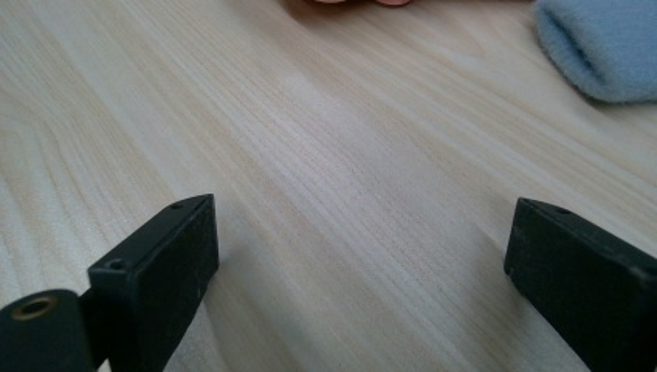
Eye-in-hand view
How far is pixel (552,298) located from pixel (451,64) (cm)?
about 10.3 cm
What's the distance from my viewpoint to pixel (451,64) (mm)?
about 142 mm
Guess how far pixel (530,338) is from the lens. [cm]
about 9.2 cm
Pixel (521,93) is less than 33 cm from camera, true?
yes
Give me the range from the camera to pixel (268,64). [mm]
about 142 mm
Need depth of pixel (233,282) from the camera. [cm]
about 9.9 cm
